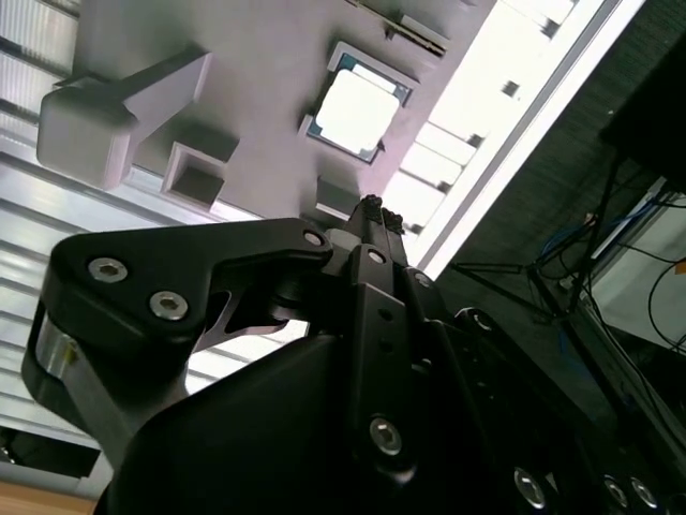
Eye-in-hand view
The distance from the fixture at pixel 269,64 to the cpu at pixel 354,113 is 2.4 in.
The distance from the point at 196,195 to the point at 184,20 is 4.1 in.
The distance from the point at 557,201 to the point at 554,251 is 5.9 in.
